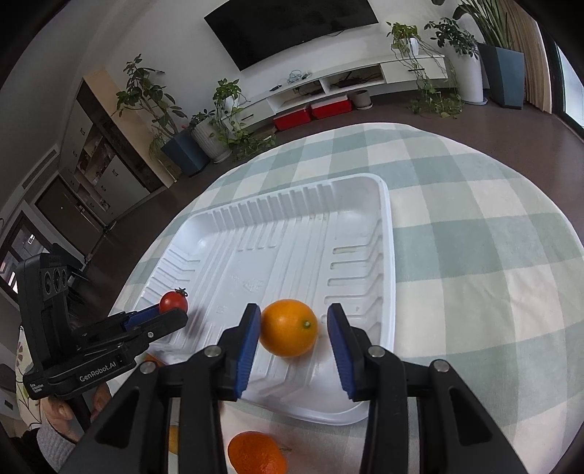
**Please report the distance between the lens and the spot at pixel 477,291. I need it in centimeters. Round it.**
10

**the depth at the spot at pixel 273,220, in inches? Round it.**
9

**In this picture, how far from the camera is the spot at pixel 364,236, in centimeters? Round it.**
16

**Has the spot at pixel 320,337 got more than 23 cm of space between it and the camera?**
no

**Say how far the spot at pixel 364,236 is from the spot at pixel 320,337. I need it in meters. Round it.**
0.08

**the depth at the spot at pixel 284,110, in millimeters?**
1476

